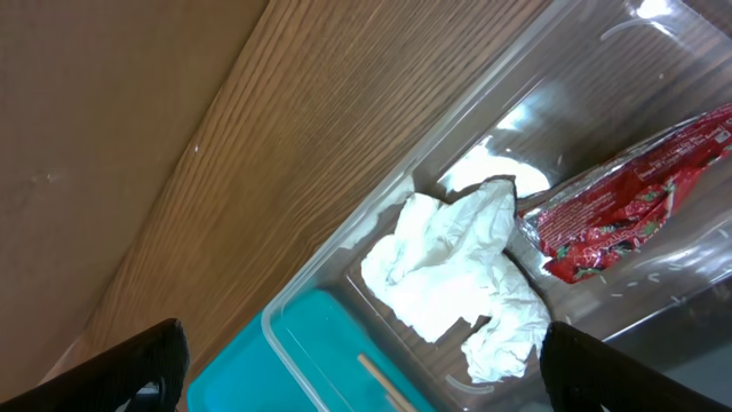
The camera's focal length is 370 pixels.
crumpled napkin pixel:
(458, 275)
